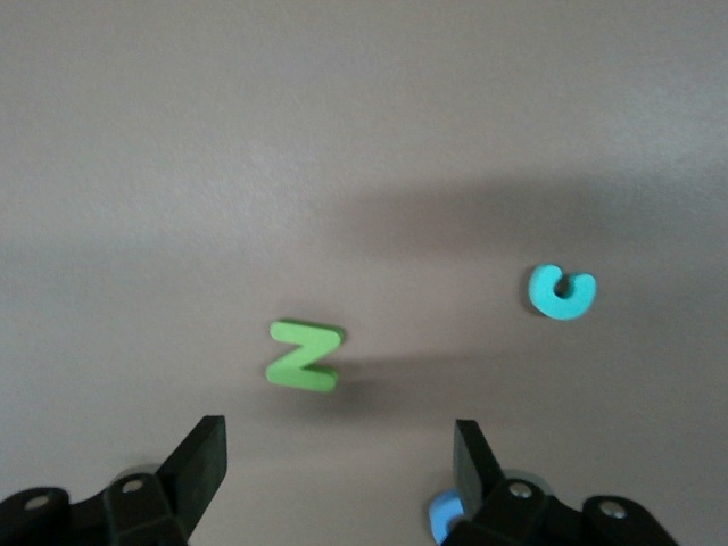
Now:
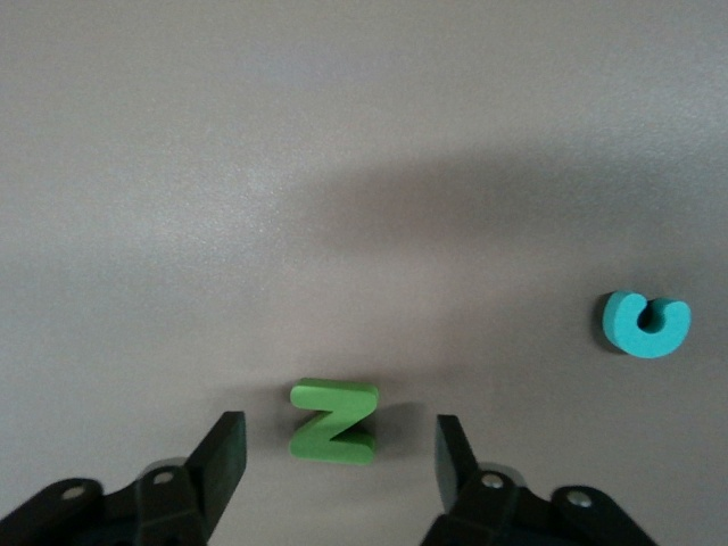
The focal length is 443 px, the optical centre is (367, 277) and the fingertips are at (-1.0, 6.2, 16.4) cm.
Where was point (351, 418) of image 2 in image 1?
[318, 351]
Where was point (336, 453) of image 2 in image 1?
[305, 379]
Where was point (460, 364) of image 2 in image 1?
[411, 317]
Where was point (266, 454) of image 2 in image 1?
[247, 379]
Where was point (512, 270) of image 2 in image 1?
[460, 247]
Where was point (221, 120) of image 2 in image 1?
[231, 100]
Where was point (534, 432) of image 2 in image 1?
[468, 377]
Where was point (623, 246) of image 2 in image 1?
[548, 227]
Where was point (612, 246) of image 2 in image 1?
[539, 227]
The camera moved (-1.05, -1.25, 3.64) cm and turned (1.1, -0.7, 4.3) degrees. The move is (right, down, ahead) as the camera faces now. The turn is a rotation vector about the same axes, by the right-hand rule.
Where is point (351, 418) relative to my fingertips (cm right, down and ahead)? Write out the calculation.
Same point in image 1: (318, 351)
Lens distortion: small
Without the rotation = (318, 351) rotated by (-1.1, 0.7, -4.3) degrees = (329, 363)
Shift in y = 363 - 418 = -55 px
Pixels from centre = 363 - 277 = 86 px
Depth = (focal length * move down - pixels from centre * move ahead) / shift = (443 * (-1.25) - 86 * 3.64) / (-55) = (-553.75 - 313.04) / (-55) = -866.79 / (-55) = 15.8 cm
Right of the camera = (x - centre x) * depth / focal length = (351 - 367) * 15.8 / 443 = -0.6 cm
Down from the camera = (y - centre y) * depth / focal length = (418 - 277) * 15.8 / 443 = 5.0 cm
Offset = (right, down, depth) - fingertips = (-0.6, 5.0, 15.8) - (-1.0, 6.2, 16.4) = (0.4, -1.2, -0.6) cm
Would closing now pinch that exact spot? maybe
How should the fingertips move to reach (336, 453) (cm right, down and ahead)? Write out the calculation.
Same point in image 1: (305, 379)
Lens distortion: small
Without the rotation = (305, 379) rotated by (-1.1, 0.7, -4.3) degrees = (318, 392)
Shift in y = 392 - 453 = -61 px
Pixels from centre = 392 - 277 = 115 px
Depth = (focal length * move down - pixels from centre * move ahead) / shift = (443 * (-1.25) - 115 * 3.64) / (-61) = (-553.75 - 418.6) / (-61) = -972.35 / (-61) = 15.9 cm
Right of the camera = (x - centre x) * depth / focal length = (336 - 367) * 15.9 / 443 = -1.1 cm
Down from the camera = (y - centre y) * depth / focal length = (453 - 277) * 15.9 / 443 = 6.3 cm
Offset = (right, down, depth) - fingertips = (-1.1, 6.3, 15.9) - (-1.0, 6.2, 16.4) = (-0.1, 0.1, -0.5) cm
Would closing now pinch that exact spot? yes
